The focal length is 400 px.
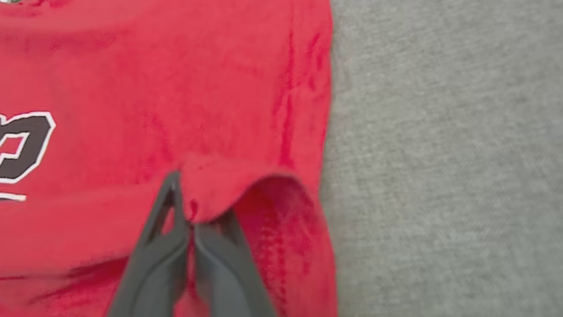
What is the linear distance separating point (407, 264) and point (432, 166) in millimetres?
30

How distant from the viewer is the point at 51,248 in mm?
130

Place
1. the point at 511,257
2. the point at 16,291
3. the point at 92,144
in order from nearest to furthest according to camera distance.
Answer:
1. the point at 511,257
2. the point at 16,291
3. the point at 92,144

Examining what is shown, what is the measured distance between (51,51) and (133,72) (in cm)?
7.8

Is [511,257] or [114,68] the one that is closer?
[511,257]

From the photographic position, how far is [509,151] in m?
0.123

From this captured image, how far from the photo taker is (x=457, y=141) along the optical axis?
0.128m

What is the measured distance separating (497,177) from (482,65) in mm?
39

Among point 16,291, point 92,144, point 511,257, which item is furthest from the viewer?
point 92,144

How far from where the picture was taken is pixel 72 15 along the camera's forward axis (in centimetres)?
21.8

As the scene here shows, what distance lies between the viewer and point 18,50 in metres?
0.224

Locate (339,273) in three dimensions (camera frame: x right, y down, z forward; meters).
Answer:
(0.015, 0.032, 0.118)

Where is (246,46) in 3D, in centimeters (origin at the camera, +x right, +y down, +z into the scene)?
(-1.5, -4.6, 16.3)

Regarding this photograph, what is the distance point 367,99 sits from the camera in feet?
0.467

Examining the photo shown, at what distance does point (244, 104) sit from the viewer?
148 mm

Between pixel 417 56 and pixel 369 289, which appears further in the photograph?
pixel 417 56

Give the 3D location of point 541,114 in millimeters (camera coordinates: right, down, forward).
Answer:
(71, -12, 126)

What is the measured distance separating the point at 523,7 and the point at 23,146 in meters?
0.210

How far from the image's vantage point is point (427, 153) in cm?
12.8

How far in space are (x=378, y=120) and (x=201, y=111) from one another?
0.063 metres

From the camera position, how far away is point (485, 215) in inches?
4.59

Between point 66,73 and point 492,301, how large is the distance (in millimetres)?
199

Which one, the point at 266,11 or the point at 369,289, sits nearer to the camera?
the point at 369,289
